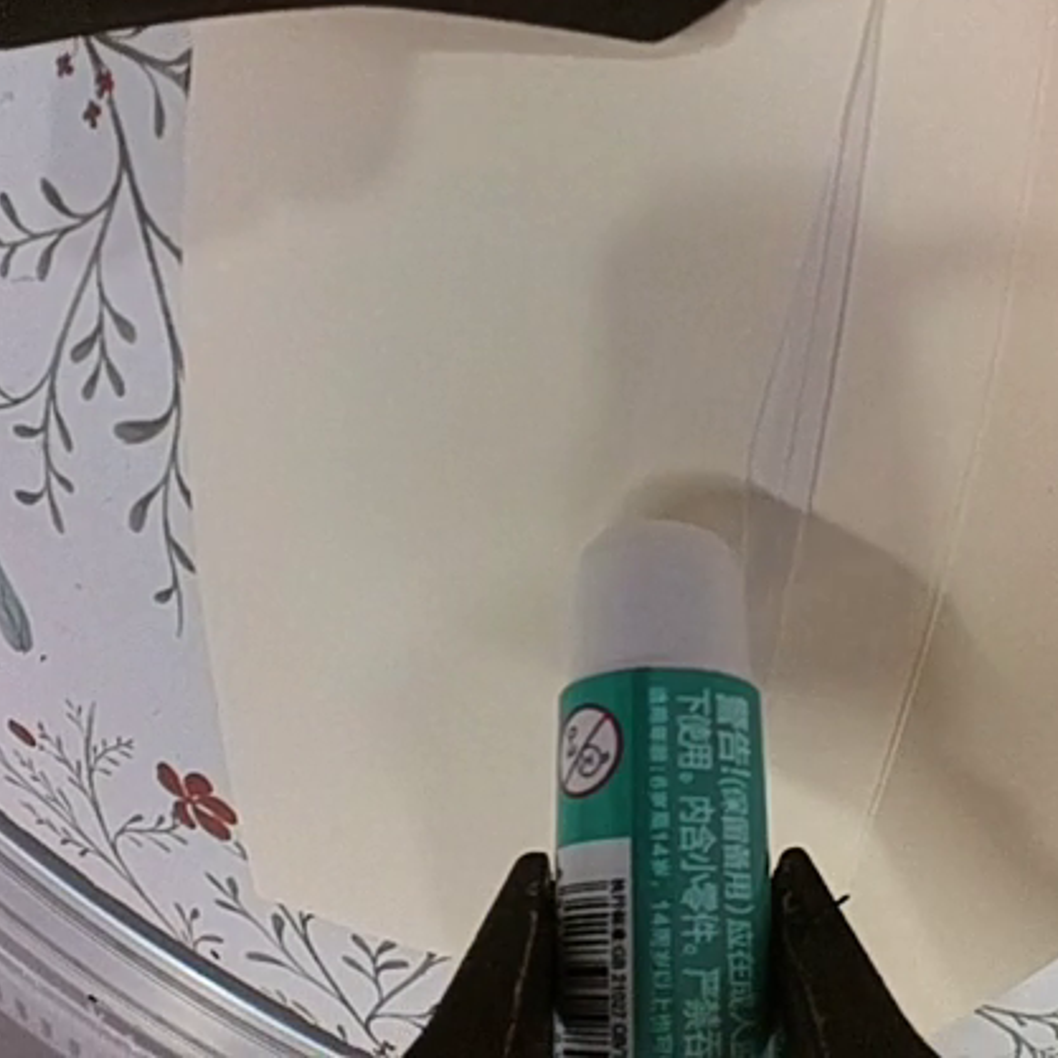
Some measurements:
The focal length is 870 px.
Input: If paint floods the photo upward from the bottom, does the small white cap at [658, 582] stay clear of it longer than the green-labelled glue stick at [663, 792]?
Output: Yes
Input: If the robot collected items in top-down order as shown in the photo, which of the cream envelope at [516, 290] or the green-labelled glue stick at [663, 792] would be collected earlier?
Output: The cream envelope
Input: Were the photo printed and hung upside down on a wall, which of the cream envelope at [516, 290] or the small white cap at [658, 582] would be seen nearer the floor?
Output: The cream envelope
